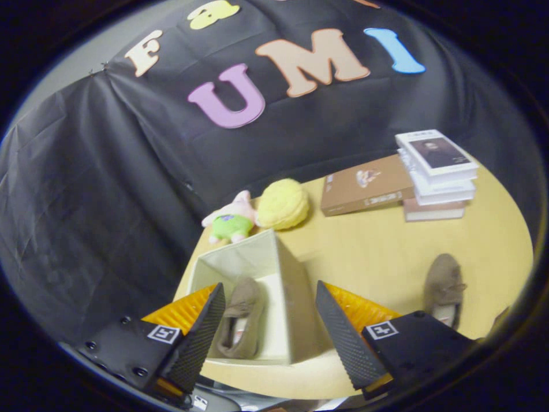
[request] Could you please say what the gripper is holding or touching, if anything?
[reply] The gripper does not appear to be holding anything, as its fingers are apart.
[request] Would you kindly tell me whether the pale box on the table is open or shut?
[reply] Open
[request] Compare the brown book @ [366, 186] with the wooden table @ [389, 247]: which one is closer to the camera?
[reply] The wooden table.
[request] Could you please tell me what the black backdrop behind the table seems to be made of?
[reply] Fabric or cloth
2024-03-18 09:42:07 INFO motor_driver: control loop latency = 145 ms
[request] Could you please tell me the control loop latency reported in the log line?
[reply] 145 ms
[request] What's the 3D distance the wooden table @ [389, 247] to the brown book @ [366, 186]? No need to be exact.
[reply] About 203 mm.
